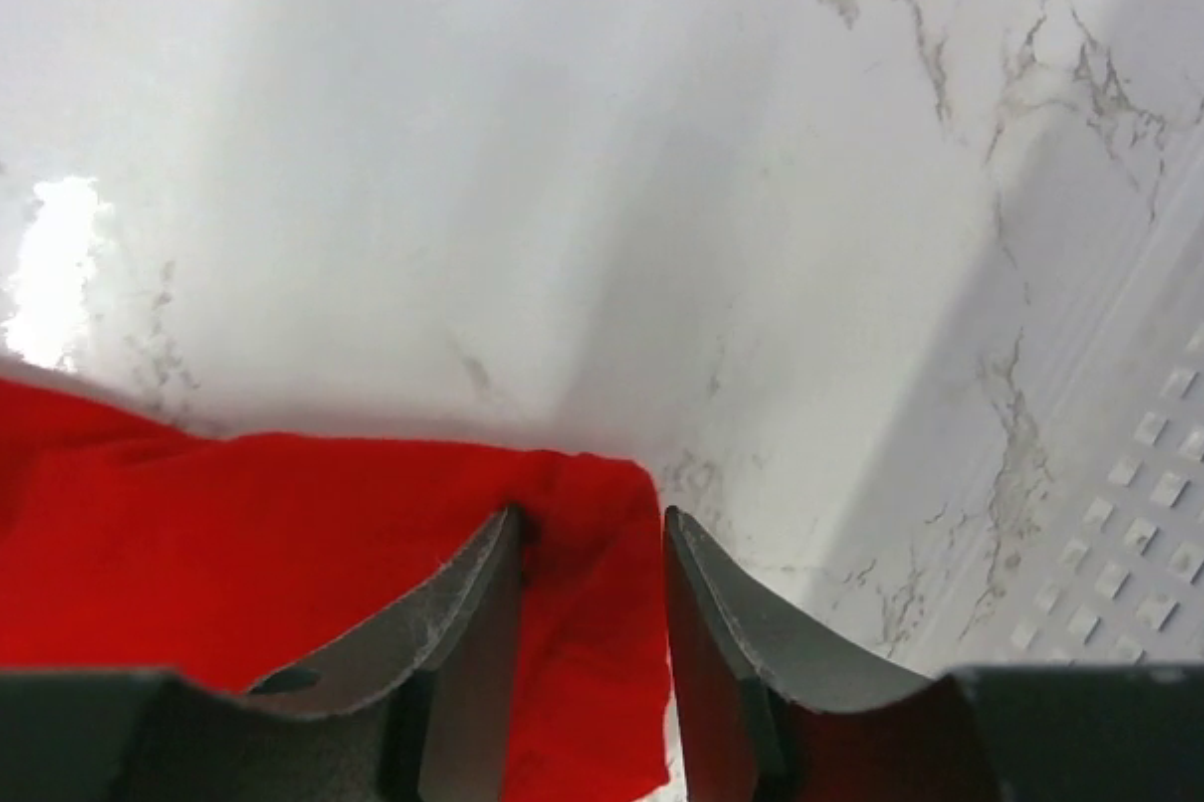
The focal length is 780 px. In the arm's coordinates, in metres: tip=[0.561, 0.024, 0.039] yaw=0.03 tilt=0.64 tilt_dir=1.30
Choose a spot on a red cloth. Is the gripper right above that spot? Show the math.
Red cloth: at (134, 540)
Going straight down, the gripper lands at: (583, 516)
Offset right in the picture: about -0.083 m
Offset up in the picture: about 0.001 m
Picture right, in the arm's axes = (cos(yaw), sin(yaw)) = (cos(0.03), sin(0.03)) = (1.000, 0.030)
Picture up, in the arm's axes = (-sin(yaw), cos(yaw)) = (-0.030, 1.000)
Move = offset right * picture right + offset up * picture up = -0.083 * (1.000, 0.030) + 0.001 * (-0.030, 1.000) = (-0.083, -0.001) m
New position = tip + move = (0.561, 0.024) + (-0.083, -0.001) = (0.478, 0.023) m
Distance to move = sqrt((-0.083)^2 + (-0.001)^2) = 0.083 m
Lined up (within 0.02 m)? 0.083 >= 0.02, so no
